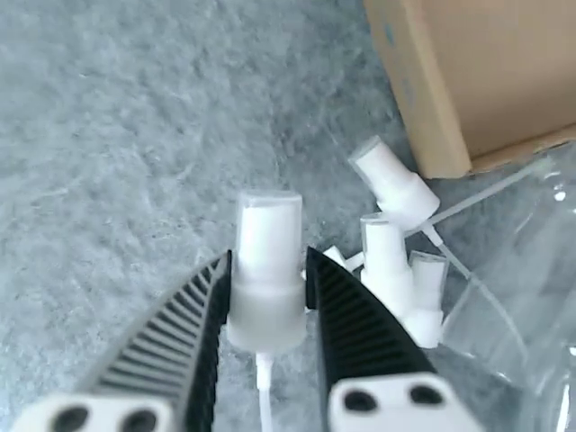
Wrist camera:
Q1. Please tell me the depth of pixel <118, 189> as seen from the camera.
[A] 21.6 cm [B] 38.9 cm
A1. A

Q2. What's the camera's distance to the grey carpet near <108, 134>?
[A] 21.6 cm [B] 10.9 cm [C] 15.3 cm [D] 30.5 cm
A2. A

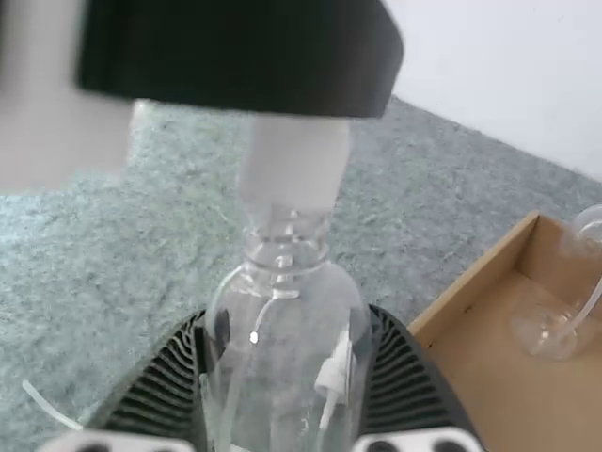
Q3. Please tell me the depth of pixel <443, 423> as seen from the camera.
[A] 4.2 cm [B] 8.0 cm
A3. B

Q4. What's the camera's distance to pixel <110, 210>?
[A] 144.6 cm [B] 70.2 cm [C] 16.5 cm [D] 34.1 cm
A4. D

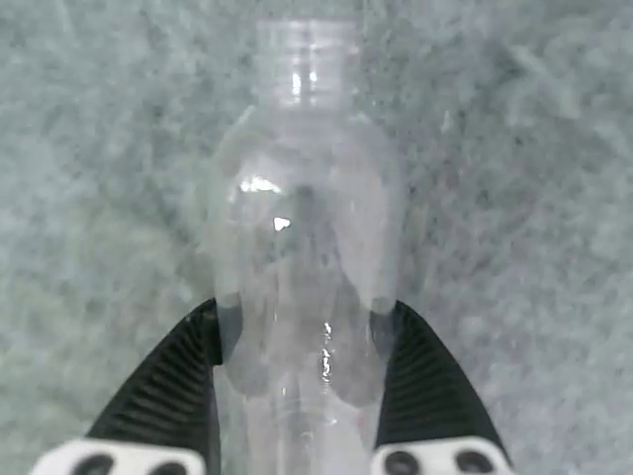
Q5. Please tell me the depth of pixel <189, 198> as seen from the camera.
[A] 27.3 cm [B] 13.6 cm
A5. B

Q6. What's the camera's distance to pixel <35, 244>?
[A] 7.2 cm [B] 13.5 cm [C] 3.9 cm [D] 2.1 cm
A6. B

